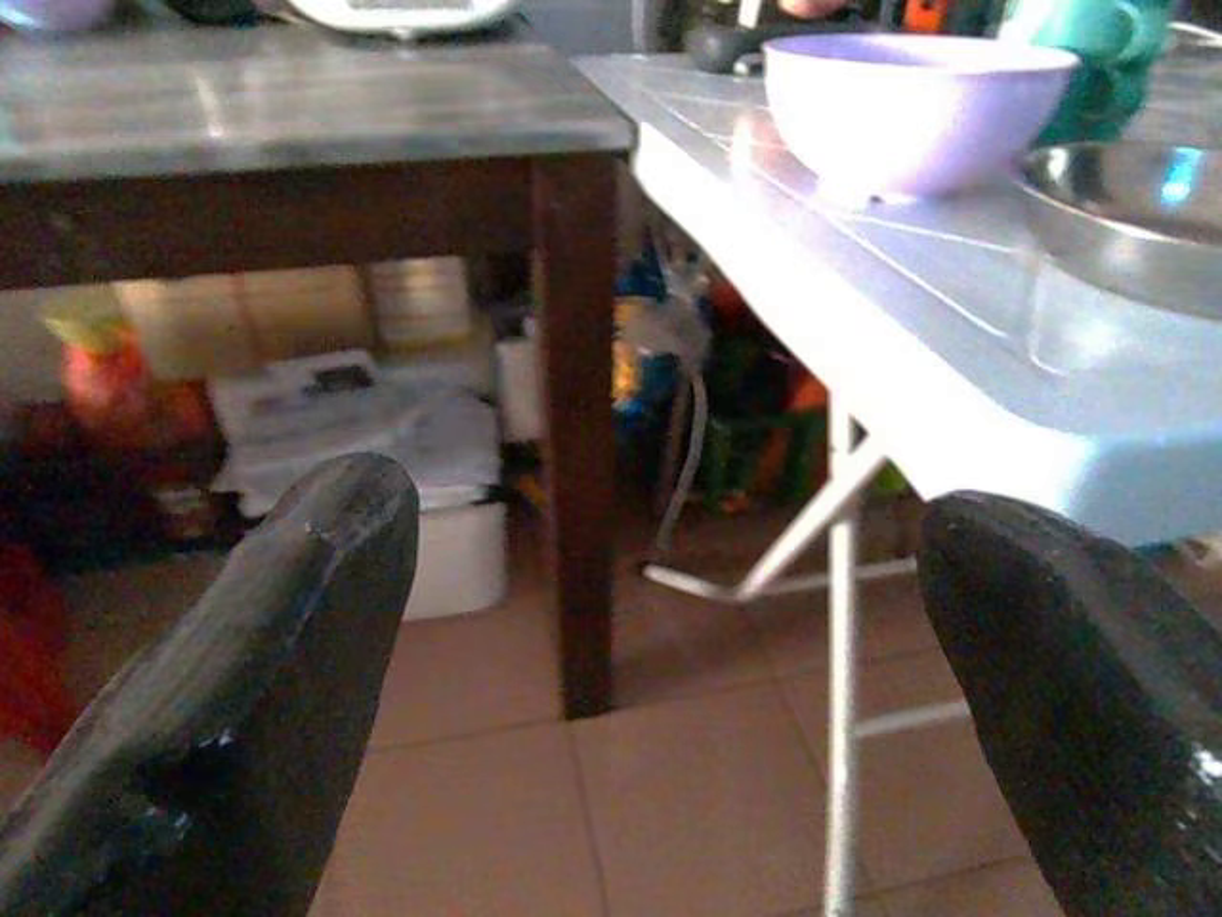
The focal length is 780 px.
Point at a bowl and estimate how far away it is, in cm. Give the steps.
Location: (892, 115)
Edges: (772, 116), (1051, 116)
Size in the image = 1051 - 772 = 279 px
Physical size ≈ 12.3 cm
Distance = focal length · physical size / size in the image = 780 · 12.3 / 279 = 34.4 cm
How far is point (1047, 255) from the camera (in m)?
0.307
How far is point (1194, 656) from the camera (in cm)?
6.2
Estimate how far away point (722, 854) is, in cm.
82.5
